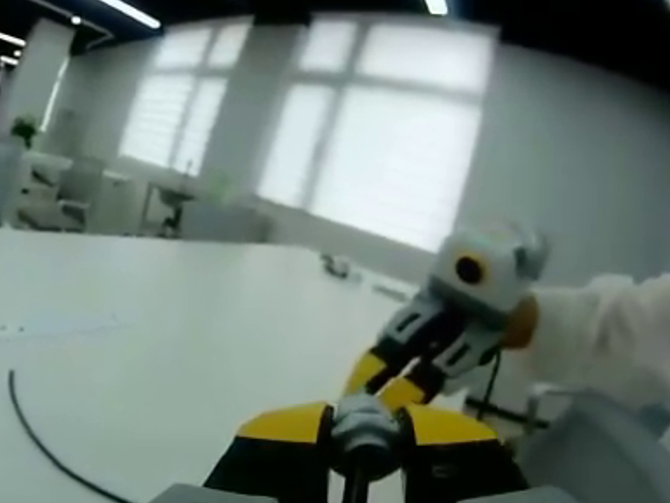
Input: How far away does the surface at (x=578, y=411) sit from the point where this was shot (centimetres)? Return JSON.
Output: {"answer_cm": 24.8}
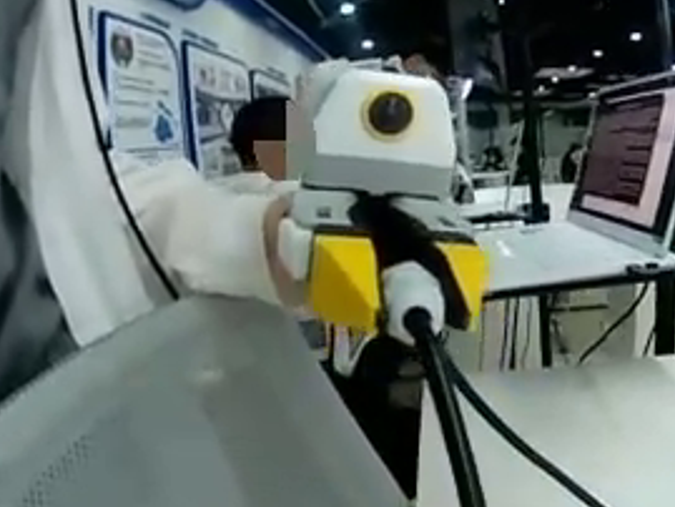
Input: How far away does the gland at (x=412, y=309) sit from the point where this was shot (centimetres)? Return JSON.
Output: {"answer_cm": 17.6}
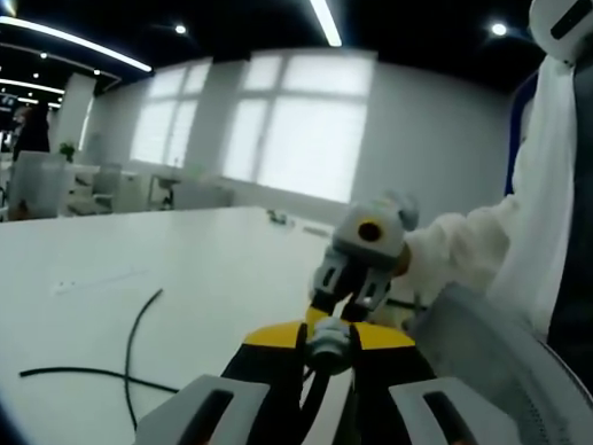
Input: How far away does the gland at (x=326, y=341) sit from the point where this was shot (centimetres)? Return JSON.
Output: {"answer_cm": 9.9}
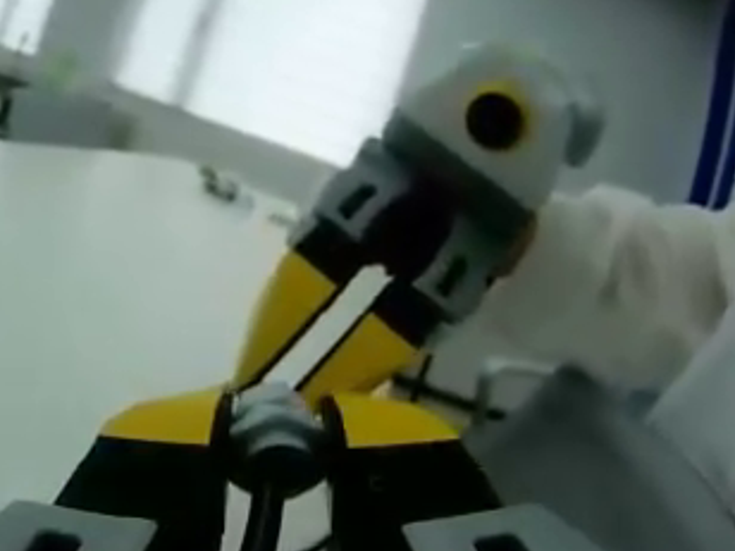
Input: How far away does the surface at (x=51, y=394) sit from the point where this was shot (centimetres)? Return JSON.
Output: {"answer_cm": 39.7}
